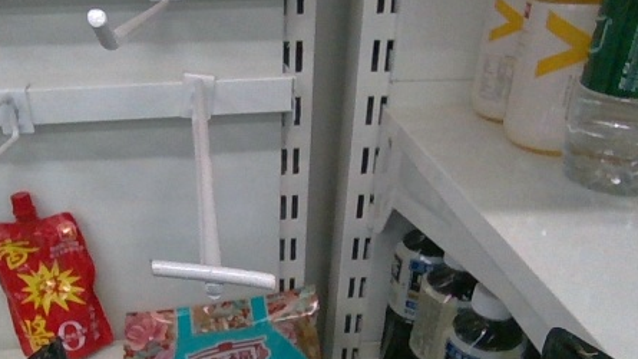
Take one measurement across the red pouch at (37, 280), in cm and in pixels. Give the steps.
Actual span ≈ 8.8 cm
Opposite edges: (5, 292), (91, 260)
Span in pixels = √((91 − 5)² + (292 − 260)²) = 92 px
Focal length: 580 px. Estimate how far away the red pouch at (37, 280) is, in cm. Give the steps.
Distance = focal length × actual span ÷ span in pixels = 580 × 8.8 ÷ 92 = 55.5 cm
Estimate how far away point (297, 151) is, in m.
0.553
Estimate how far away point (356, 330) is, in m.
0.658
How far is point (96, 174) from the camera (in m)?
0.522
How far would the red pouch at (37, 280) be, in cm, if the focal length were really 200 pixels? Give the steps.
Distance = focal length × actual span ÷ span in pixels = 200 × 8.8 ÷ 92 = 19.1 cm
